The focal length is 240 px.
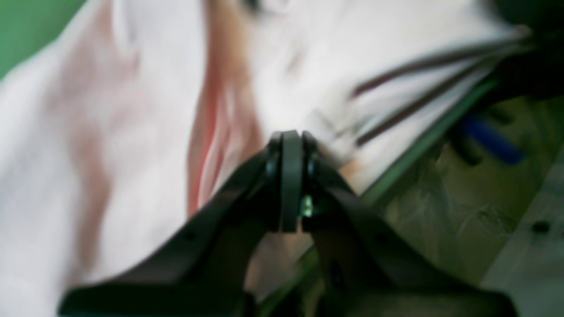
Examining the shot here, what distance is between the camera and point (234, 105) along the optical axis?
0.445 ft

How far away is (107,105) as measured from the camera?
0.125 meters

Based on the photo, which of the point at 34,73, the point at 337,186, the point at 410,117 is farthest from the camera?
the point at 410,117

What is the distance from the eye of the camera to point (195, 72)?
129 mm

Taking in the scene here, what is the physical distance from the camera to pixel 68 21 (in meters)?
0.129

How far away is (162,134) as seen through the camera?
127 mm

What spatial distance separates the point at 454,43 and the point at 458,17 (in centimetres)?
2.0

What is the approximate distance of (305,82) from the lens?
0.142 m

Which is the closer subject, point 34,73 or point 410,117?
point 34,73

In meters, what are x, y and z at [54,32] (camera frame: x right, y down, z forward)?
(-0.127, -0.070, 0.128)

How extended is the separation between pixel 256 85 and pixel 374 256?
0.112 metres

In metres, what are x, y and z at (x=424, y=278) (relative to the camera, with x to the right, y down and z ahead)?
(0.030, 0.026, 0.052)

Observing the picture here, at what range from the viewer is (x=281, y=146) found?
0.330ft

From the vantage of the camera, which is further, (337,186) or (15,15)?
(15,15)

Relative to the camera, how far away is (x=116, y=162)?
0.124 meters

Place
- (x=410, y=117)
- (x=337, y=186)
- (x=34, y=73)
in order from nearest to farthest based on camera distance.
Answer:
1. (x=337, y=186)
2. (x=34, y=73)
3. (x=410, y=117)

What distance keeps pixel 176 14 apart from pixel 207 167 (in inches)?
3.34

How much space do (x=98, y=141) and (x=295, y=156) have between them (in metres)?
0.104

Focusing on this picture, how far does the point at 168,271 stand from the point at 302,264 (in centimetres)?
9.8

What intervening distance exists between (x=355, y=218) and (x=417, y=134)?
0.388 ft

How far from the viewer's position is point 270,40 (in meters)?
0.142

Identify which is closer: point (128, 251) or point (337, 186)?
point (337, 186)

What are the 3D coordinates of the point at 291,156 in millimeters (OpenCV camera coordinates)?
(2, -2, 96)
